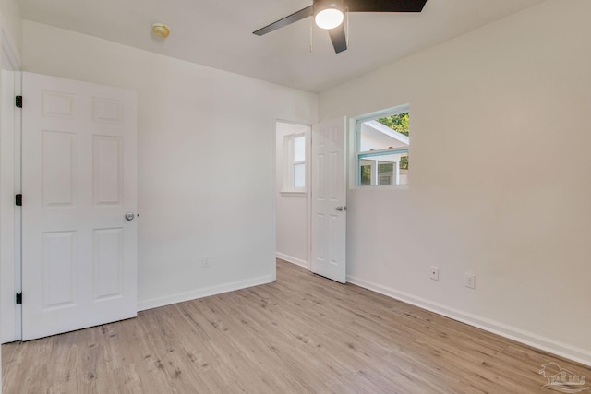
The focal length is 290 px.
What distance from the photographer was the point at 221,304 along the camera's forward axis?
3.01m

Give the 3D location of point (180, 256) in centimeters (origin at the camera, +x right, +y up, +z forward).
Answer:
(-122, -63, 308)

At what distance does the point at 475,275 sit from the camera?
2.54 meters

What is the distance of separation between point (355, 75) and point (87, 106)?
2.77 m

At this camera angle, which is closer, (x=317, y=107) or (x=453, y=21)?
(x=453, y=21)

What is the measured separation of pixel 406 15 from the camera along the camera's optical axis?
2.29m

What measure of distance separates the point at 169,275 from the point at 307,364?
5.76 feet

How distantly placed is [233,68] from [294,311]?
2684mm

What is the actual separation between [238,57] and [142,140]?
1.28 meters

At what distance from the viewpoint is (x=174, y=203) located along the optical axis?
304 cm

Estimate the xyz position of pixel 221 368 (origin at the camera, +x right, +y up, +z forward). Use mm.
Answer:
(-496, -1146, 1942)

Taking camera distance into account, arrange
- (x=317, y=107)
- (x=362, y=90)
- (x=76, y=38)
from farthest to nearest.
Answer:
(x=317, y=107), (x=362, y=90), (x=76, y=38)

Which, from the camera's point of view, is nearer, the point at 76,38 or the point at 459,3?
the point at 459,3

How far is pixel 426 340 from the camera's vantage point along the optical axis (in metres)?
2.29

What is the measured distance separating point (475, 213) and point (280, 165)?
10.3 feet

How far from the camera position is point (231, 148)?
341 cm

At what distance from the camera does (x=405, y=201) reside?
3.07 meters

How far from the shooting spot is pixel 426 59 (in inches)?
113

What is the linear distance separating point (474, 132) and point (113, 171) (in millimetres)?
3193

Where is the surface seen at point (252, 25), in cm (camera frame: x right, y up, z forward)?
(-36, 144, 245)

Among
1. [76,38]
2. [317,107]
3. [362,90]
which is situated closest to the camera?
[76,38]

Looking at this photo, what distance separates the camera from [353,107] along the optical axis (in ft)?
11.8

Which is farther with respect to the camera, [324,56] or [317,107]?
[317,107]
